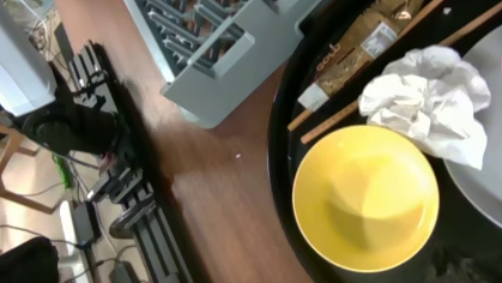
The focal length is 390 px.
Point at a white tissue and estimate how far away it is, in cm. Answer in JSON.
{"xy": [423, 100], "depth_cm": 30.4}
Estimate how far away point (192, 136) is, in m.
0.506
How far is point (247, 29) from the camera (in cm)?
39.1
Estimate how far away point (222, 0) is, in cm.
51.3
